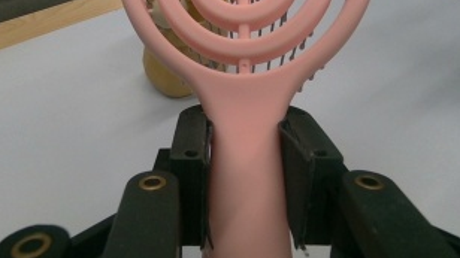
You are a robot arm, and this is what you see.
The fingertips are 13.6 centimeters off the table.
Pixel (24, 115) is 0.0 centimeters above the table.
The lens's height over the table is 22.7 centimeters.
